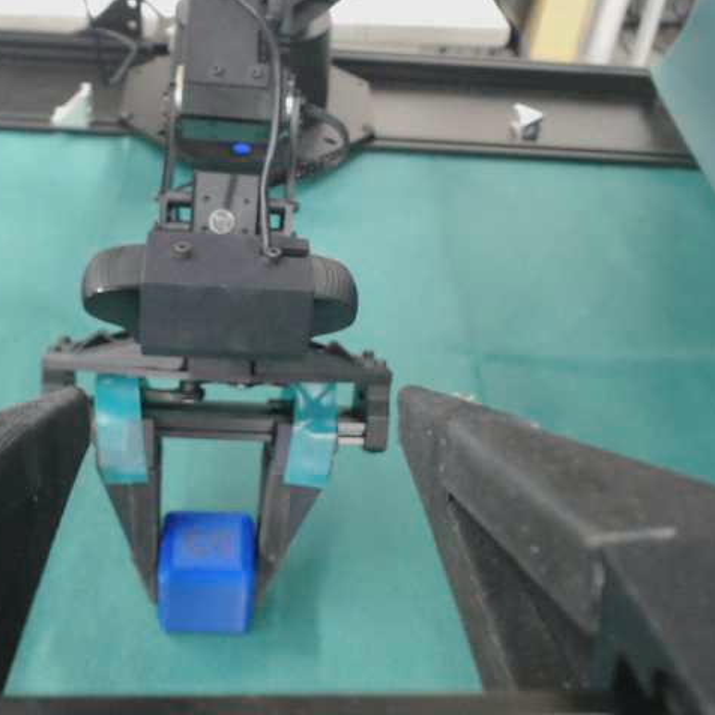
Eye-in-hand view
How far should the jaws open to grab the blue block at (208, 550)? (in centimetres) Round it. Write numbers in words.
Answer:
Four centimetres.
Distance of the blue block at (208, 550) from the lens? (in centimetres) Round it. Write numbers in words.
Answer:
Thirty-nine centimetres.
